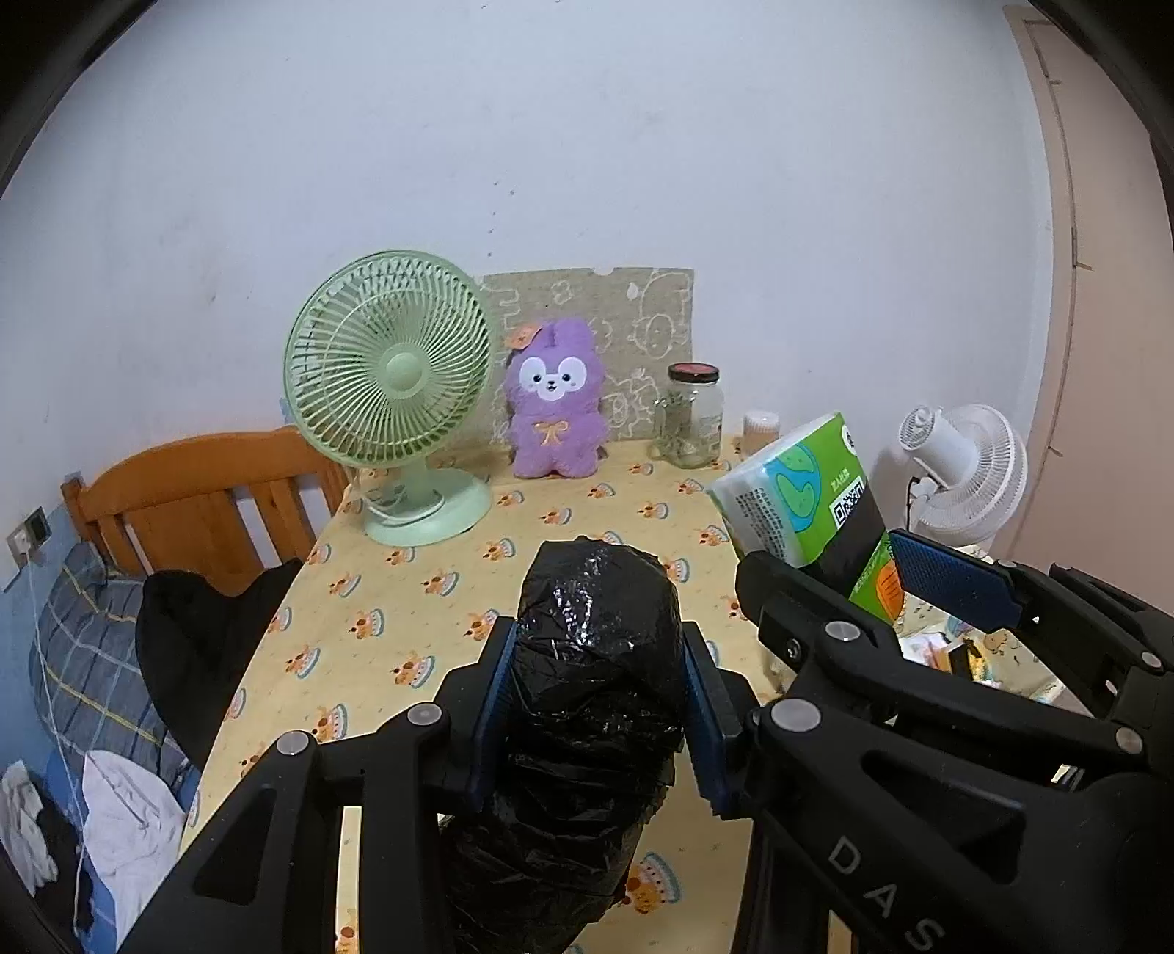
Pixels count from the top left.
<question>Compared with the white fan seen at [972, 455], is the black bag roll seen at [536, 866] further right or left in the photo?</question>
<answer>Left.</answer>
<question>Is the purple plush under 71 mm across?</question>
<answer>No.</answer>
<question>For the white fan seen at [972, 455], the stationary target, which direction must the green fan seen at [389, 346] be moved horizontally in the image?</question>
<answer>Right.</answer>
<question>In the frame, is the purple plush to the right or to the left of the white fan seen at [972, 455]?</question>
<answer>Left.</answer>
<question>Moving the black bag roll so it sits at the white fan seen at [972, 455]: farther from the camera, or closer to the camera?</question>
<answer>Farther.</answer>
